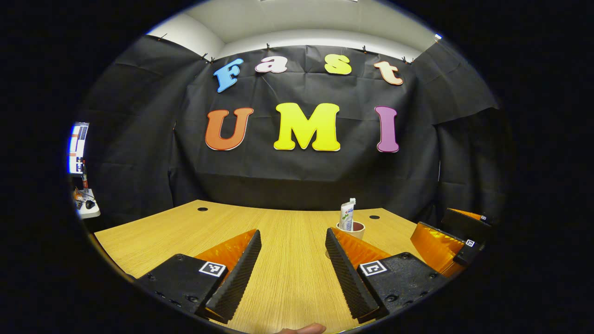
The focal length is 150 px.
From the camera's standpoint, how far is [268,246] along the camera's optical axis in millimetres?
341

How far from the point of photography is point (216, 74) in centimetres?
66.8

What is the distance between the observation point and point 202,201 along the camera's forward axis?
0.651m

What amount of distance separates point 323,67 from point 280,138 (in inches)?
24.00

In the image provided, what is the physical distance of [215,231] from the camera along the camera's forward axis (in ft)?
1.229

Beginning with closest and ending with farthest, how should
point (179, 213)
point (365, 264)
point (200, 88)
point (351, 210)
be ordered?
1. point (365, 264)
2. point (351, 210)
3. point (179, 213)
4. point (200, 88)

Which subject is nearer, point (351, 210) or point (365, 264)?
point (365, 264)

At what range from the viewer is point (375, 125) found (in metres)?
0.649

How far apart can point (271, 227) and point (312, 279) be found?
27.3 cm

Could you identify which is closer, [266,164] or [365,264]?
[365,264]

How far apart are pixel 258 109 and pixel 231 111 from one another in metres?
0.147

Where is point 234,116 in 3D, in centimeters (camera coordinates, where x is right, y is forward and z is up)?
(-31.2, 66.1, 31.7)

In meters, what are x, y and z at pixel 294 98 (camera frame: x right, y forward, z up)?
(-0.007, 0.660, 0.415)

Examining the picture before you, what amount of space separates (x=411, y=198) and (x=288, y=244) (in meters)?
0.691

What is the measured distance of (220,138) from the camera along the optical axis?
644 mm

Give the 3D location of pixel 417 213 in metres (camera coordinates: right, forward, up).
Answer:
(0.684, 0.594, -0.268)

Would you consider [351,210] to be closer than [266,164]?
Yes

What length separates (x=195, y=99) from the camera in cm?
62.2

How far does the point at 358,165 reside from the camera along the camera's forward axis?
0.640 m

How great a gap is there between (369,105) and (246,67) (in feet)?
2.620

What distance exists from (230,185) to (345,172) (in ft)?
1.725

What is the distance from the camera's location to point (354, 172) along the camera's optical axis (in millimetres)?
641

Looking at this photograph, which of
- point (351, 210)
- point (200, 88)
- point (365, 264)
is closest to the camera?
point (365, 264)
